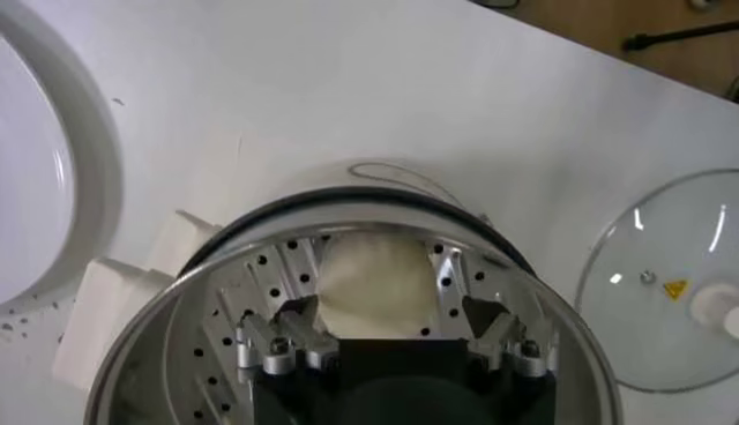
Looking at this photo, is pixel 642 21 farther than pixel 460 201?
Yes

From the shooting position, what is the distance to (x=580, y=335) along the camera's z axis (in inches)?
8.09

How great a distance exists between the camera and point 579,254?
1.407 ft

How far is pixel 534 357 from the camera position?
0.15 m

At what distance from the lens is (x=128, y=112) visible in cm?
35.0

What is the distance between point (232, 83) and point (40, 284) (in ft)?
0.97

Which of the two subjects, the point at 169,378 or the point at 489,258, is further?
the point at 169,378

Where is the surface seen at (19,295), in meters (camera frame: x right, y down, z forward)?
(-0.360, 0.082, 0.381)

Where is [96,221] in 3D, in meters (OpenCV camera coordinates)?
(-0.281, 0.007, 0.379)

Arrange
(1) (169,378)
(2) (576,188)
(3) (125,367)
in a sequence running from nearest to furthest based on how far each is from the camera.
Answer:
(3) (125,367)
(1) (169,378)
(2) (576,188)

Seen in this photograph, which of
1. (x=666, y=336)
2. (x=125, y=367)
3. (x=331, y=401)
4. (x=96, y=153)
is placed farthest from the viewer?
(x=666, y=336)

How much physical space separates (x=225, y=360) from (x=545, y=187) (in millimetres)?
345

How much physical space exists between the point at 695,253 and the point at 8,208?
0.72m

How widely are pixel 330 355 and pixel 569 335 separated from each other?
14.5cm

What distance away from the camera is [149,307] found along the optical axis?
0.20 metres

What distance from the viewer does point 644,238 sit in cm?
42.1

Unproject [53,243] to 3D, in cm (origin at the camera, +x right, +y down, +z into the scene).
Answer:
(-31.3, 2.8, 36.6)

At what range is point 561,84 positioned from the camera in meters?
0.37

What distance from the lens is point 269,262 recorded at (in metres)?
0.25

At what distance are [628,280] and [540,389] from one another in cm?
37.7

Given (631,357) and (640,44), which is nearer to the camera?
(631,357)

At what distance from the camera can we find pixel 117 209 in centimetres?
37.7

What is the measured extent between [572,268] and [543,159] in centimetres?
13.6
